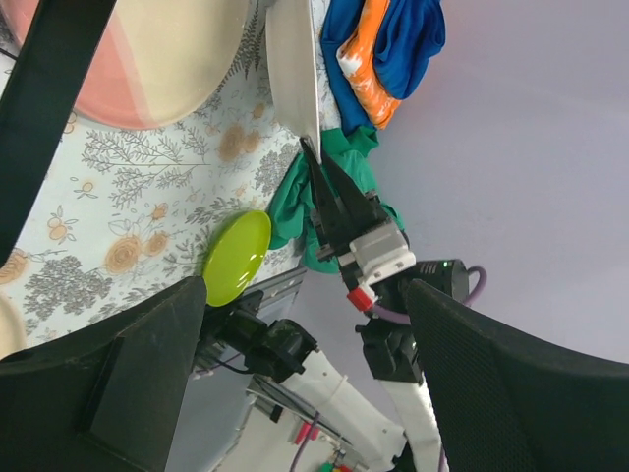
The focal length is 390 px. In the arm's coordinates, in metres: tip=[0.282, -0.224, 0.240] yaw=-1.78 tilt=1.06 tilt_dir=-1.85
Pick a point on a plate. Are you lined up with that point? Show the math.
Plate: at (237, 256)
Going straight down, the gripper lands at: (38, 153)
Error right in the picture ≈ 0.159 m
Error up in the picture ≈ -0.337 m
Picture right, in the arm's axes = (cos(yaw), sin(yaw)) = (cos(-1.78), sin(-1.78)) = (-0.208, -0.978)
Picture up, in the arm's axes = (-sin(yaw), cos(yaw)) = (0.978, -0.208)
Move = error right * picture right + error up * picture up = 0.159 * (-0.208, -0.978) + (-0.337) * (0.978, -0.208) = (-0.363, -0.085) m
New position = tip + move = (0.282, -0.224) + (-0.363, -0.085) = (-0.081, -0.309) m
Length of the move = sqrt((-0.363)^2 + (-0.085)^2) = 0.373 m
Lined up (within 0.02 m)? 0.373 >= 0.02, so no
